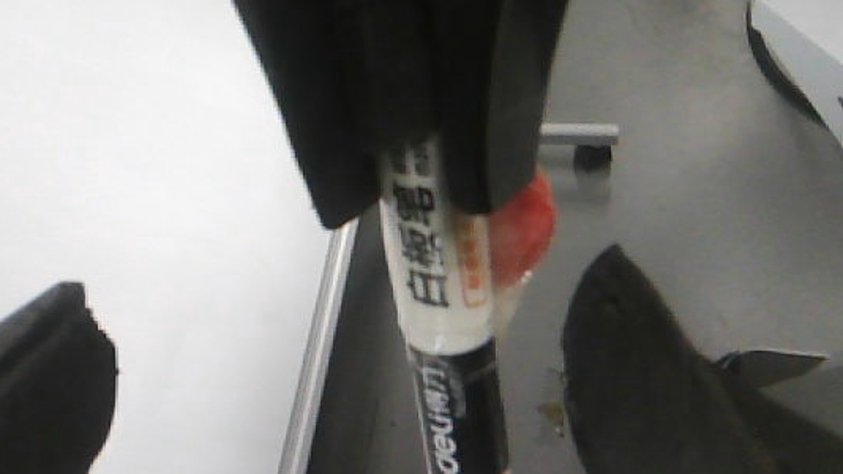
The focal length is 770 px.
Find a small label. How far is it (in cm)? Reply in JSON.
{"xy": [455, 384], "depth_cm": 11.7}
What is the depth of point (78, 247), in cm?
39.3
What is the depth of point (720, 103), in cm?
119.5
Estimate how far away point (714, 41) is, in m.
1.251
